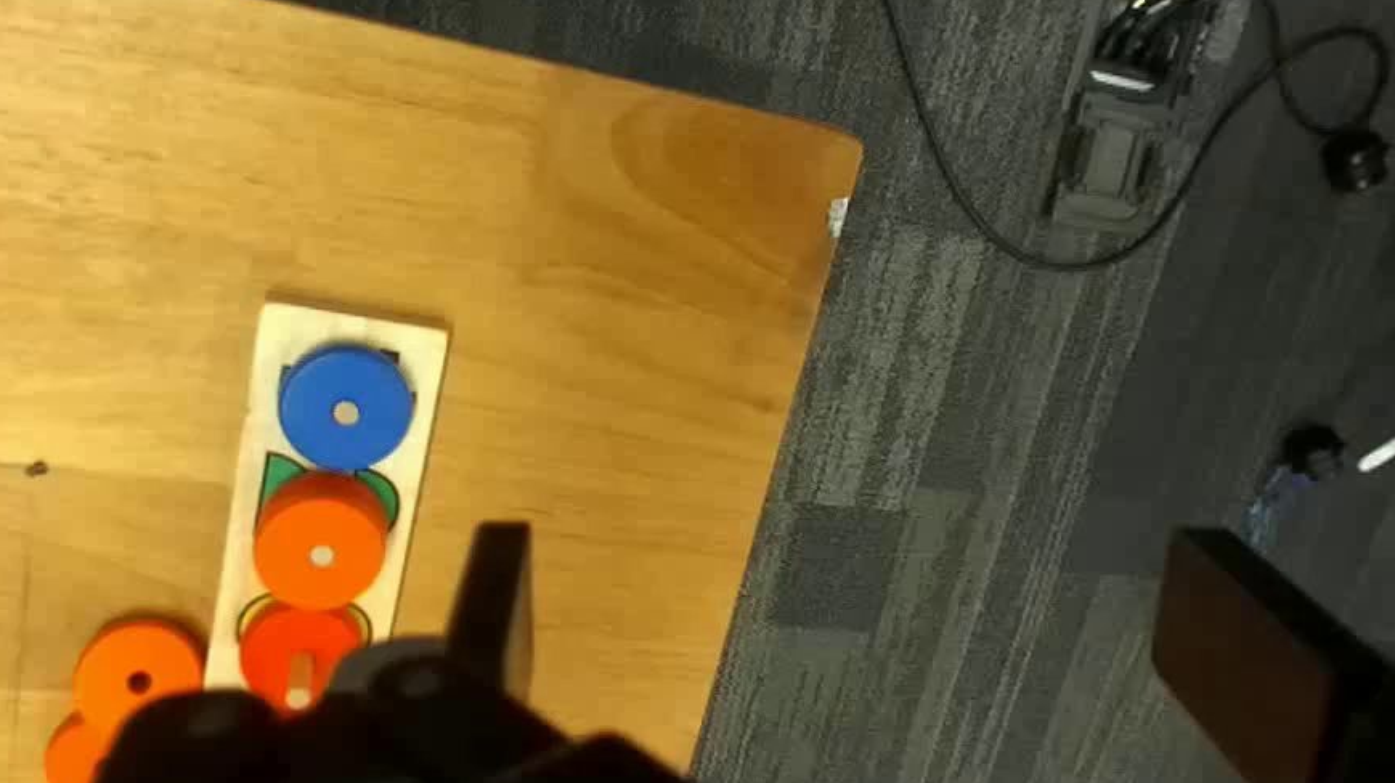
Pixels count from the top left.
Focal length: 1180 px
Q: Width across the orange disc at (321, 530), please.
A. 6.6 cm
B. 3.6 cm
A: B
